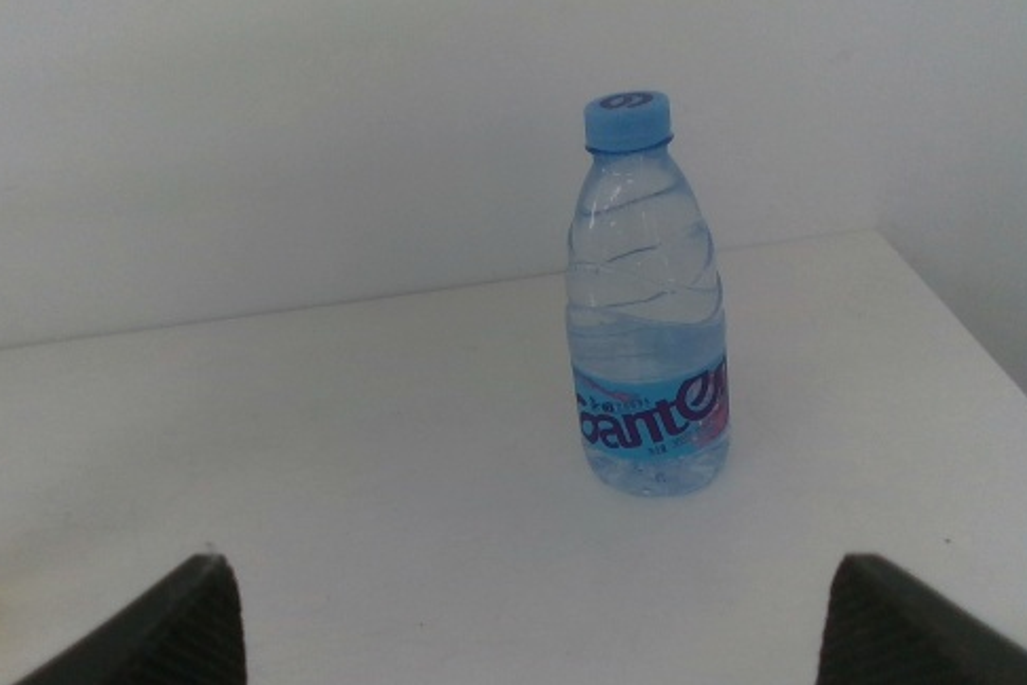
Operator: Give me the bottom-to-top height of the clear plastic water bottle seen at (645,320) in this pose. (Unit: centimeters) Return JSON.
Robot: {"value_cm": 16.3}
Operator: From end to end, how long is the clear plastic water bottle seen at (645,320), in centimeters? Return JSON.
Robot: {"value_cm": 16.3}
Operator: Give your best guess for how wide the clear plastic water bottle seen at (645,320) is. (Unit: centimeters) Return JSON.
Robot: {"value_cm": 6.1}
